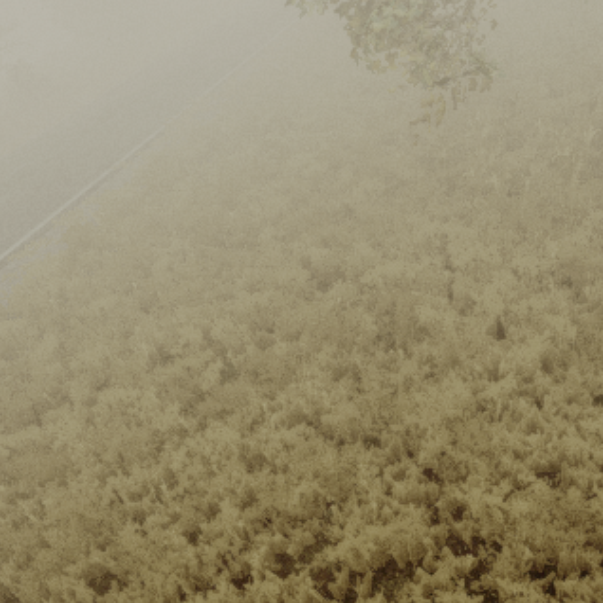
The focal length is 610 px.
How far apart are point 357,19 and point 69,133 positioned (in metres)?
15.4

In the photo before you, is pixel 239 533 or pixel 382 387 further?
pixel 382 387

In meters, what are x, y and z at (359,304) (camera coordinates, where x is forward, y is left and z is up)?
(9.38, -0.88, -0.08)

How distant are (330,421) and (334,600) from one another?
2227 mm

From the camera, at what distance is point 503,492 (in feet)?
18.3

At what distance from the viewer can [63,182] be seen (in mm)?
18323

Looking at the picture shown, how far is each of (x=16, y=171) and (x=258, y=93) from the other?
8440 millimetres

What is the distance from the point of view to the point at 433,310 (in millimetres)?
7987

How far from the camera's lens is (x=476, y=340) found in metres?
7.59

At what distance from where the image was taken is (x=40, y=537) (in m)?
6.70

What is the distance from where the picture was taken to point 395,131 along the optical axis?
14.8 meters

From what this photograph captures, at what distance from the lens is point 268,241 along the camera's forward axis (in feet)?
38.4

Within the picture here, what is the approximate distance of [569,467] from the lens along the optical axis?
6.06 meters

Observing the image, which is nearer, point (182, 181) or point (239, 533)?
point (239, 533)

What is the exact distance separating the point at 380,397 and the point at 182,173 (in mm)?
10287

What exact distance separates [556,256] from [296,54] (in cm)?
1790

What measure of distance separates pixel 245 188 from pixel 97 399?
6.53 meters

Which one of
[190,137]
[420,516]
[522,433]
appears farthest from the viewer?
[190,137]

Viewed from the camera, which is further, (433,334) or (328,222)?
(328,222)

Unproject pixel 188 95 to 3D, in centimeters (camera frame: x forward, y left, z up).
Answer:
(2366, 421, 748)

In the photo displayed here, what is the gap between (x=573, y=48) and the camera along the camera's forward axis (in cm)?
1642

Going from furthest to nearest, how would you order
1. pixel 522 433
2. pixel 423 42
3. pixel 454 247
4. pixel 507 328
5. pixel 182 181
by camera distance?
1. pixel 182 181
2. pixel 423 42
3. pixel 454 247
4. pixel 507 328
5. pixel 522 433

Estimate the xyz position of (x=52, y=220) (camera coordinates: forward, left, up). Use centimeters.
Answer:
(1592, 642, 200)
